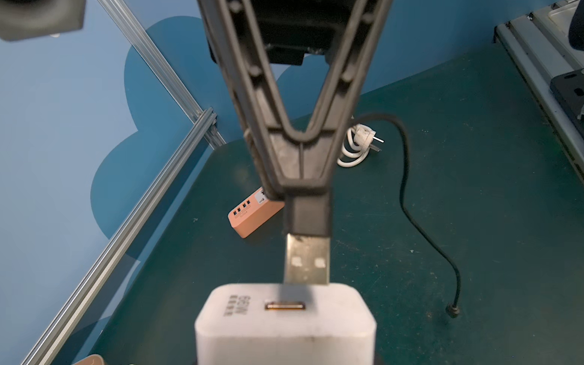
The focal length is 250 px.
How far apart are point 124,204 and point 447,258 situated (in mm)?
602

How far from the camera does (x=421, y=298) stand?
0.25 meters

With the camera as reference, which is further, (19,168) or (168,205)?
(168,205)

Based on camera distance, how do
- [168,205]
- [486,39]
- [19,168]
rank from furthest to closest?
[168,205] > [486,39] > [19,168]

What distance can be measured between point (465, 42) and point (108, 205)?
0.75 m

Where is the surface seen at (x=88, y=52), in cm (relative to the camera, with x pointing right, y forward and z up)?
(-41.6, 52.0, 24.7)

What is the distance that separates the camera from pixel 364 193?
1.222 feet

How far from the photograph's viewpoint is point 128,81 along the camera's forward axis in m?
0.58

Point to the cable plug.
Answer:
(308, 231)

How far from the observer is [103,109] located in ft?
1.74

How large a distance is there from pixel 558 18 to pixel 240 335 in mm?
599

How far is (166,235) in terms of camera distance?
0.55m

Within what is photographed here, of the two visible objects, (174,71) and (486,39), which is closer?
(486,39)

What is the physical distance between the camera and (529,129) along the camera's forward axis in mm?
326

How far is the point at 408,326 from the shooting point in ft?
0.79

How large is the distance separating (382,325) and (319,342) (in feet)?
0.76

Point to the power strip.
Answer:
[253, 218]

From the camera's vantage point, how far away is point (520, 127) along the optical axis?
33.4 centimetres

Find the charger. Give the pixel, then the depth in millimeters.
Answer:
(285, 345), 60 millimeters

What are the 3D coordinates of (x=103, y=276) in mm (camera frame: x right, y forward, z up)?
(-356, 453, -166)
